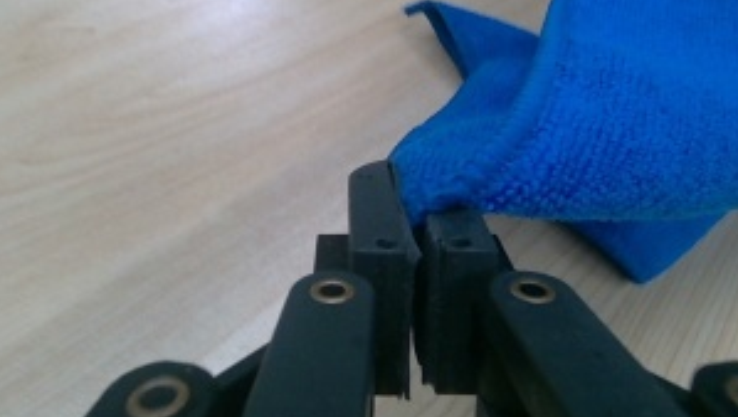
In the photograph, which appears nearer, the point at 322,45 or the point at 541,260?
the point at 541,260

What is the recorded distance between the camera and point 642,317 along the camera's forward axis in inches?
7.59

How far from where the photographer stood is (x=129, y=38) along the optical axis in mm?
229

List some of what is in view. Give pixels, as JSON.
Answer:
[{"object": "blue cloth", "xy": [660, 75]}]

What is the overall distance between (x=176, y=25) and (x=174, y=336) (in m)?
0.146

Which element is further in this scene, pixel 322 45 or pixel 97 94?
pixel 322 45

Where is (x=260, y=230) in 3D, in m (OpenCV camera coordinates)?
(-0.039, 0.008, 0.188)

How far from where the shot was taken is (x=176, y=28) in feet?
0.774

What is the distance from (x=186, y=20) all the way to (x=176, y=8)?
11mm

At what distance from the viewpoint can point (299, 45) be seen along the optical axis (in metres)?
0.241

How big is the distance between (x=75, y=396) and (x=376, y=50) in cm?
18.1

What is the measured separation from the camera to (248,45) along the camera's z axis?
236mm

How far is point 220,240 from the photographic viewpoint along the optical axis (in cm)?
18.4

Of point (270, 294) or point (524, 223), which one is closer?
point (270, 294)

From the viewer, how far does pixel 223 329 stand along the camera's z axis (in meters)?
0.168

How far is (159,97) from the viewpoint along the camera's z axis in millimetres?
213

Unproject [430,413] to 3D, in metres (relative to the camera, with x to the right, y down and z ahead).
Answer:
(0.018, 0.061, 0.165)

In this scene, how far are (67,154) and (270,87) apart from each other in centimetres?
8.3
